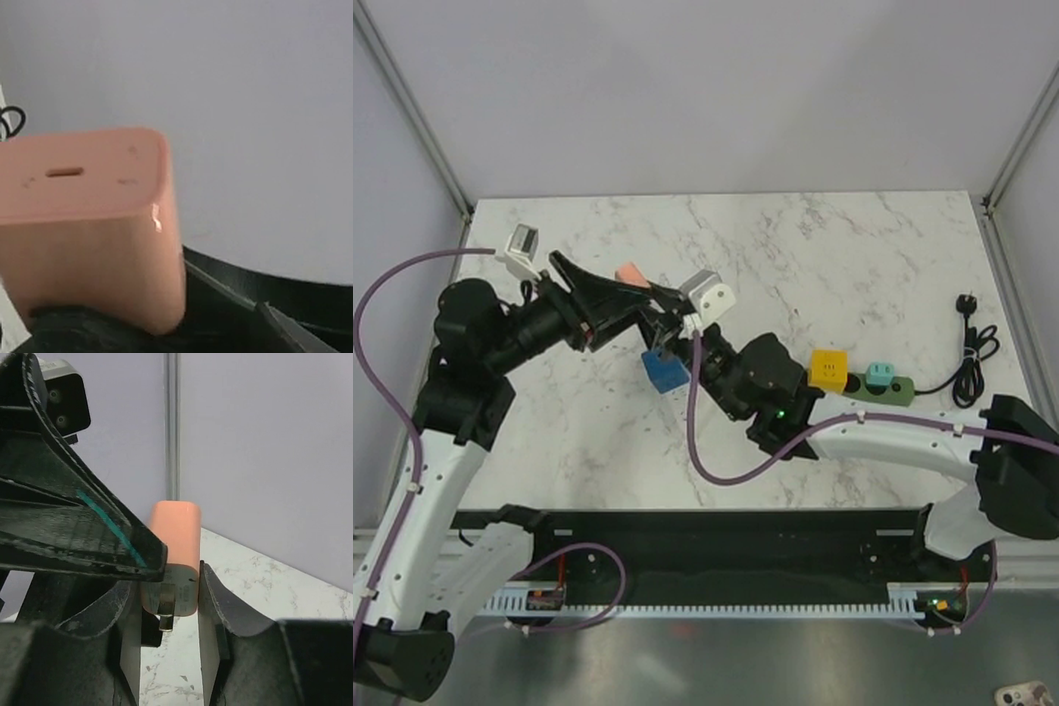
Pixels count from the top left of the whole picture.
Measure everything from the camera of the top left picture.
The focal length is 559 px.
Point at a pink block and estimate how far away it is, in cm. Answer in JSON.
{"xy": [79, 223], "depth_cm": 10.6}
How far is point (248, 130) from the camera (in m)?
0.816
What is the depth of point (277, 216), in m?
0.829
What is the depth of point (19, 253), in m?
0.113
